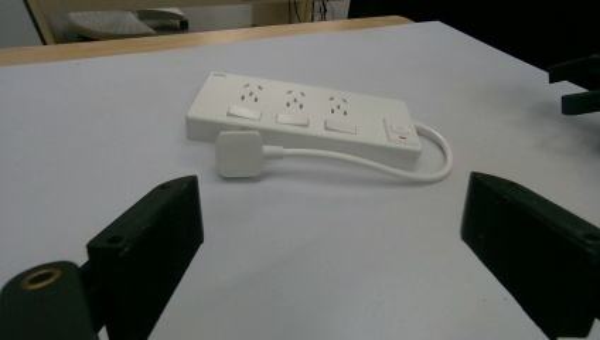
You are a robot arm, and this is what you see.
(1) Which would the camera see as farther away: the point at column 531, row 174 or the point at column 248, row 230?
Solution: the point at column 531, row 174
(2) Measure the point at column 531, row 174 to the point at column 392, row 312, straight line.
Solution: 9.2 inches
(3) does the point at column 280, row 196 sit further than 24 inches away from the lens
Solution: no
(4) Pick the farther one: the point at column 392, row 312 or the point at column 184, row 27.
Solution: the point at column 184, row 27
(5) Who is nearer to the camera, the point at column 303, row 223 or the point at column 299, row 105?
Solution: the point at column 303, row 223
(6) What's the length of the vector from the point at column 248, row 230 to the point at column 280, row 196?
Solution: 1.6 inches
